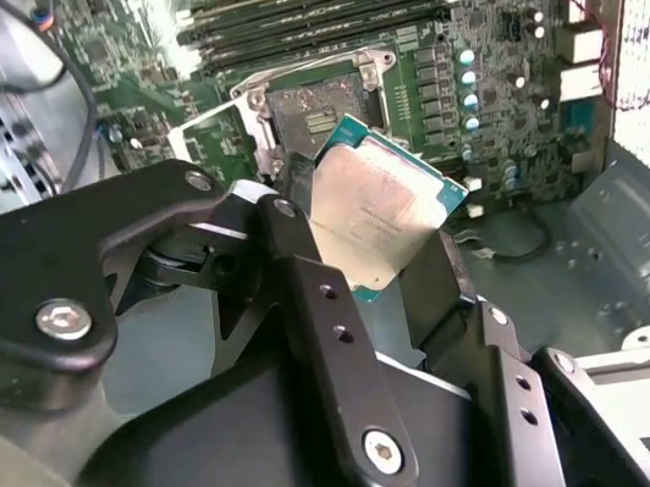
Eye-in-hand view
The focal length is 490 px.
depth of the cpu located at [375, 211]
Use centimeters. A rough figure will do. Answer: I'd say 15 centimeters.
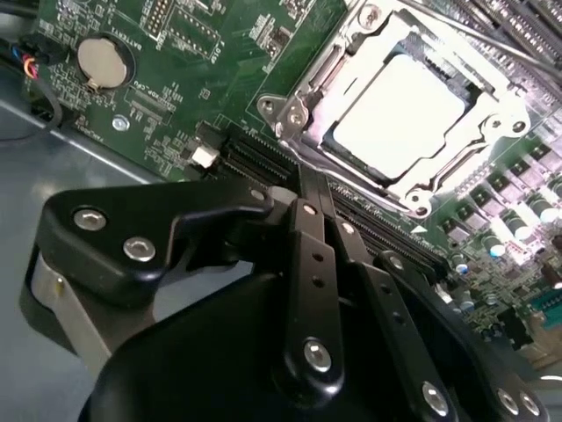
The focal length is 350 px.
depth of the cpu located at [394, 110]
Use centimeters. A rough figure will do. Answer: I'd say 14 centimeters.
